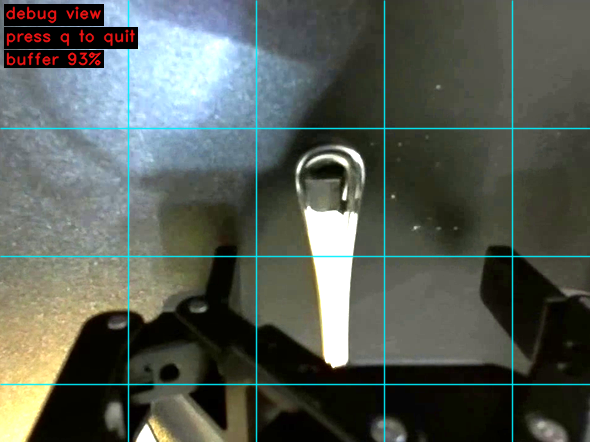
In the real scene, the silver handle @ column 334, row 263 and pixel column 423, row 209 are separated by 3.8cm, point to point.
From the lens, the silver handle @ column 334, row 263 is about 16.6cm away.
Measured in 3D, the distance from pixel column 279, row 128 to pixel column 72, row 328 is 11.3cm.
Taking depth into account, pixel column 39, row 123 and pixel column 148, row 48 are 4.3cm apart.
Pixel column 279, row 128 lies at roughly 14.9cm from the camera.
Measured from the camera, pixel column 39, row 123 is 14.1cm away.
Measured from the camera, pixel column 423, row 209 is 16.6cm away.
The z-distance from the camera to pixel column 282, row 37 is 13.8cm.
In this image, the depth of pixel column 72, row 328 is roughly 17.4cm.
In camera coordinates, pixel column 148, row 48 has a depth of 13.6cm.
